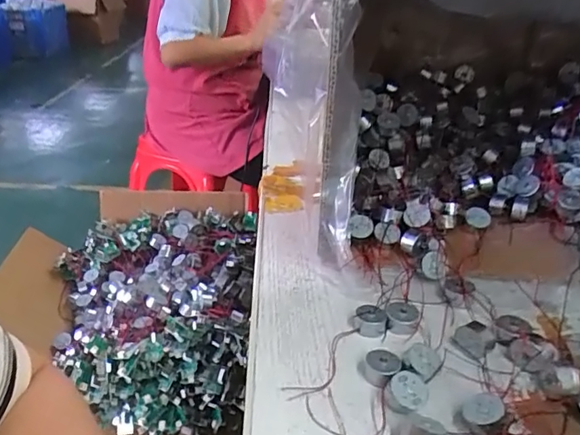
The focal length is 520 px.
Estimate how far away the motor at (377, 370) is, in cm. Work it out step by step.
Endpoints: (394, 353), (366, 381)
Physical size ≈ 2.7 cm
Size in the image = √((394 - 366)² + (381 - 353)²) = 40 px
Distance from the camera = focal length × physical size / size in the image = 520 × 2.7 / 40 = 35.1 cm
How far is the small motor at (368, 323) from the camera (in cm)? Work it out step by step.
Endpoints: (352, 320), (387, 320)
Physical size ≈ 2.7 cm
Size in the image = 387 - 352 = 35 px
Distance from the camera = focal length × physical size / size in the image = 520 × 2.7 / 35 = 40.1 cm
